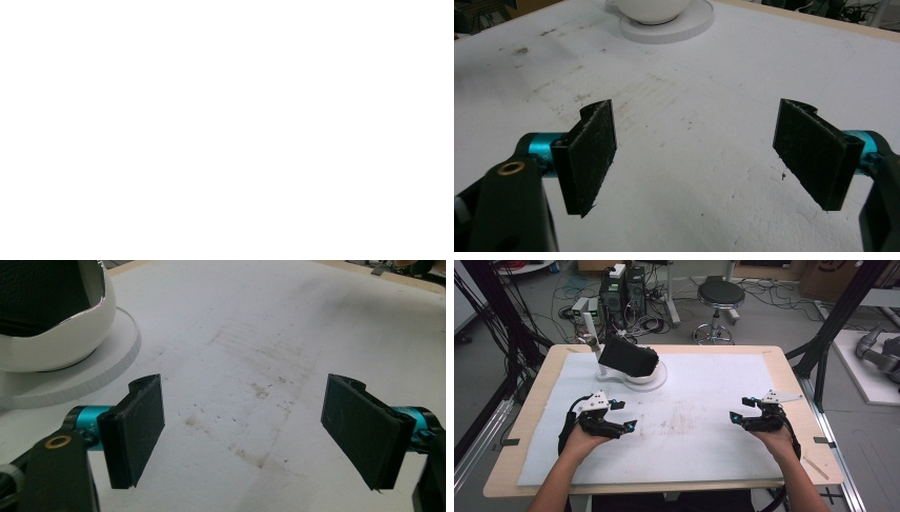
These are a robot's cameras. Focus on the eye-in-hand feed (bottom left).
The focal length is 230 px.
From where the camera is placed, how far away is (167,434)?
7.43 inches

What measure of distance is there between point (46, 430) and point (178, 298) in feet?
0.82

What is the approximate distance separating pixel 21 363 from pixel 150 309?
0.18 meters

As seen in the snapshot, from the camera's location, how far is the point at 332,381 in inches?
3.86

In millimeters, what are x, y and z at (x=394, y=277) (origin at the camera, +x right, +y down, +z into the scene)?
(377, -236, 493)

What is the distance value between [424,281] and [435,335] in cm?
24.5

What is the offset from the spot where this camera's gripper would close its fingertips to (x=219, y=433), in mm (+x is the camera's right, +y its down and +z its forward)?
(-13, 34, 79)

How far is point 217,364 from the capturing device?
0.25 metres

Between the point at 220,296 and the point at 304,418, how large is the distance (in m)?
0.24

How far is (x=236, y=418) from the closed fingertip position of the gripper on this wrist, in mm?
94

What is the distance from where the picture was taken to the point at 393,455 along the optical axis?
68mm

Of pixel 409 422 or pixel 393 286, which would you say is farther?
pixel 393 286

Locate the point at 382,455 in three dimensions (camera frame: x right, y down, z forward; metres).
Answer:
(0.050, 0.022, 0.071)

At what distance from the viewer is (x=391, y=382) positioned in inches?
9.76

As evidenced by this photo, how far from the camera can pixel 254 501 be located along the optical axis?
0.511ft

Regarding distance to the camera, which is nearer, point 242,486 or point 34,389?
point 242,486

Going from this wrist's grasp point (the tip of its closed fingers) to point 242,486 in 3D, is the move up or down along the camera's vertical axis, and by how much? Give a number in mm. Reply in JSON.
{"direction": "down", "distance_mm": 66}

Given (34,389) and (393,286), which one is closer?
(34,389)

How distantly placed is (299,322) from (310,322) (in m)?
0.02

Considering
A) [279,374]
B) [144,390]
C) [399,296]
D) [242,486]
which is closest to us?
[144,390]

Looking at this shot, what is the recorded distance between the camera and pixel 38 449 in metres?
0.06

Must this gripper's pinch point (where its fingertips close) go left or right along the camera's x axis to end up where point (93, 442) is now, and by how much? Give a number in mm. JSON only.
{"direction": "left", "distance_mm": 53}

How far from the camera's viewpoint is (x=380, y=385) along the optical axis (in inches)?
9.57

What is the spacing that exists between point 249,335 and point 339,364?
11.2 cm

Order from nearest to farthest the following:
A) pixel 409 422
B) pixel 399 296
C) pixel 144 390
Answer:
pixel 409 422
pixel 144 390
pixel 399 296

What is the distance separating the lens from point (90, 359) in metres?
0.23

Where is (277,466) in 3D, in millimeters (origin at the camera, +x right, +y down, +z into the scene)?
(42, 62, 174)
